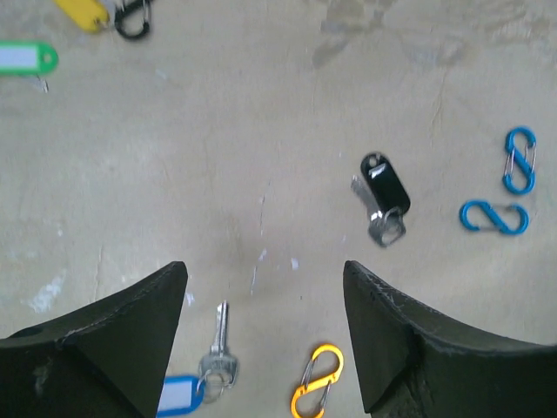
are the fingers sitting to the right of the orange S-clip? no
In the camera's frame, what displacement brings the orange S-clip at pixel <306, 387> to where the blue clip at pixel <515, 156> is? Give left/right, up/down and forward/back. 158 mm right / 154 mm up / 33 mm forward
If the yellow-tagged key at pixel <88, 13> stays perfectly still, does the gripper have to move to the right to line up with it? no
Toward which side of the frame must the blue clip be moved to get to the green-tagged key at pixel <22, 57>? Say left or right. left
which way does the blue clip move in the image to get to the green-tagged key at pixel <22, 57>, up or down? up
